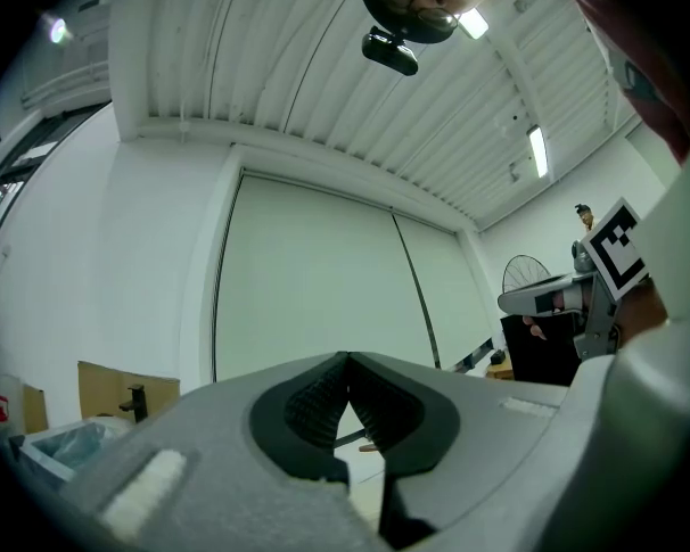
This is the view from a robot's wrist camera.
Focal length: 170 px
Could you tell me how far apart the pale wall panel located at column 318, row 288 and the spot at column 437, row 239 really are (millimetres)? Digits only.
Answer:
2046
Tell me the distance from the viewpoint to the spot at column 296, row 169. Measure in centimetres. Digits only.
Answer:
135.8
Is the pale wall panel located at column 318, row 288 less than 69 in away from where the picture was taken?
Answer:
yes
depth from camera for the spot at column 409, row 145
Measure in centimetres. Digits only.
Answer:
152.2
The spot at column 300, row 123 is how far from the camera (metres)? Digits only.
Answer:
1.197
